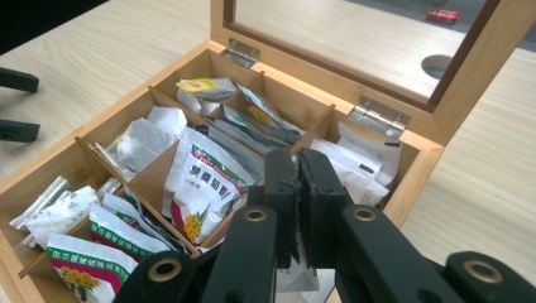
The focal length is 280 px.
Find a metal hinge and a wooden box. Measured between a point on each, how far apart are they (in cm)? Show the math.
Metal hinge: at (382, 119), depth ≈ 19.6 cm
Wooden box: at (322, 91), depth ≈ 21.7 cm
Gap in the image plane ≈ 4.5 cm
Depth gap = 21.7 - 19.6 = 2.1 cm
Distance = √(gap in the image plane² + depth gap²) = √(4.5² + 2.1²) = 5.0 cm
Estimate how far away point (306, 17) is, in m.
0.22
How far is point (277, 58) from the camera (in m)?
0.23
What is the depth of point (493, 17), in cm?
14.0
